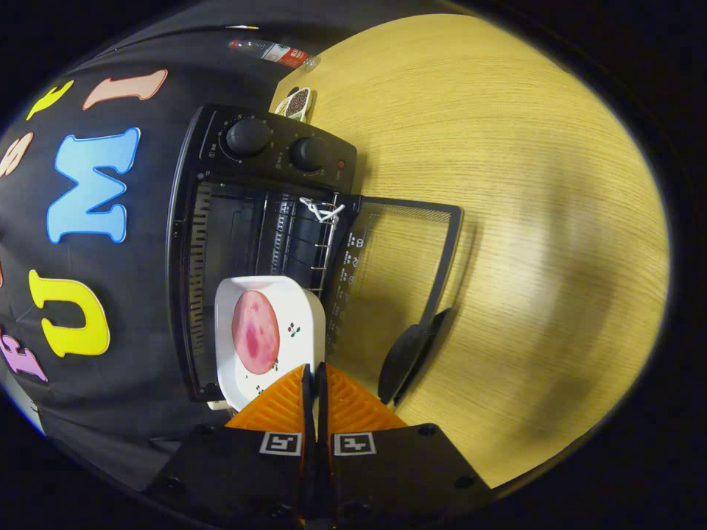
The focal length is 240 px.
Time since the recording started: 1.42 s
In three-dimensional space, how far apart are the black toaster oven seen at <255, 154> and the wooden table seen at <506, 184> in centimeters?
Roughly 21.5 cm in a straight line.
Camera-wise, the point at <420, 135> or the door handle seen at <414, 353>, which is closer?
Going with the door handle seen at <414, 353>.
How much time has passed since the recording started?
1.42 s
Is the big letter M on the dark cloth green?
No, it's blue.
distance from camera to the black toaster oven seen at <255, 154> in centimeters?
It's 16.8 cm away.
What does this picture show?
A wide-angle view from a gripper with orange fingers shows a white dish at an open toaster oven, with colourful letters on dark cloth to the left.
Would you say the point at <190, 149> sits under 8 cm away from the camera?
No
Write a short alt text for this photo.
A gripper holds a white dish with a pink oval item at an open black toaster oven on a wooden table.
